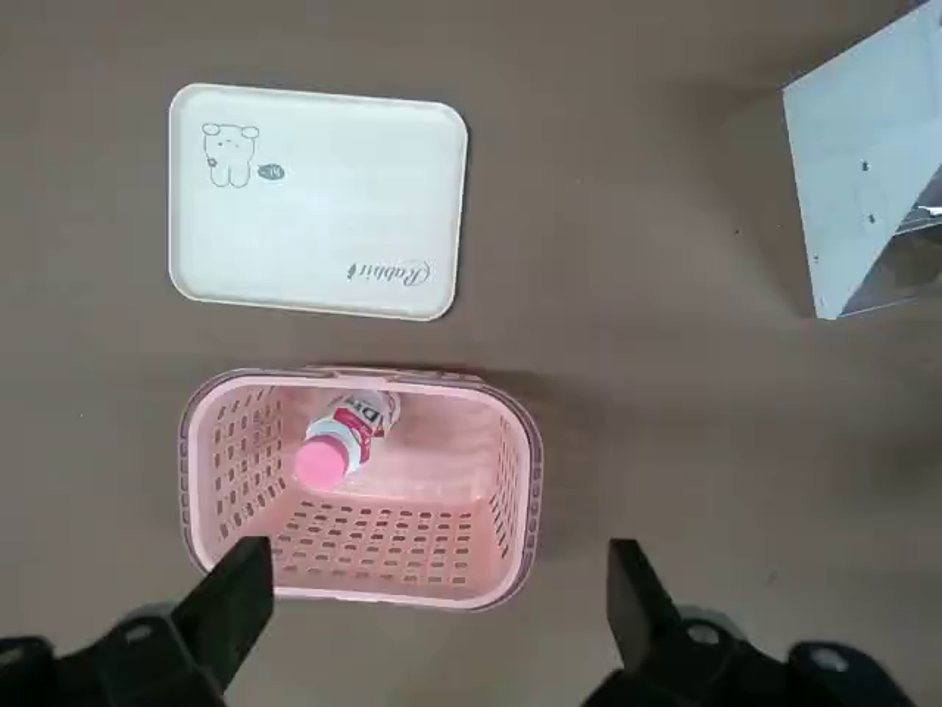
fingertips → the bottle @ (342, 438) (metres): 0.312
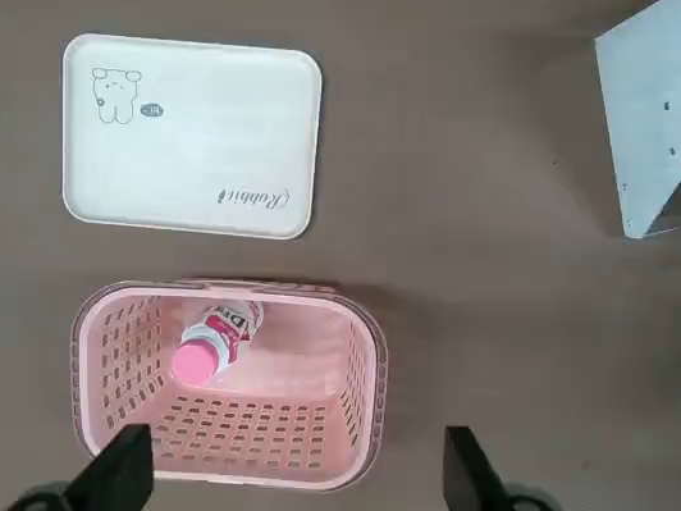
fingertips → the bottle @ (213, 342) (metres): 0.311
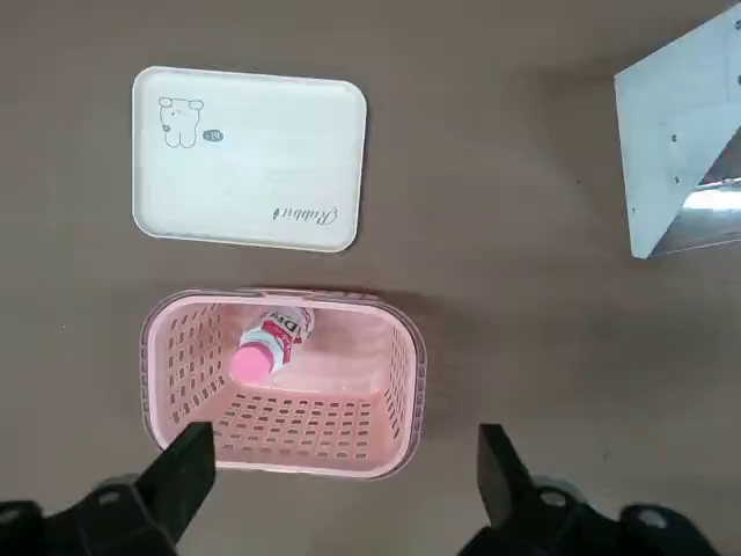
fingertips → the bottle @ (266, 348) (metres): 0.306
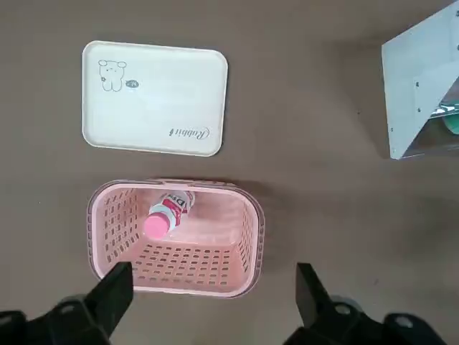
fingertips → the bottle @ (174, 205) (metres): 0.345
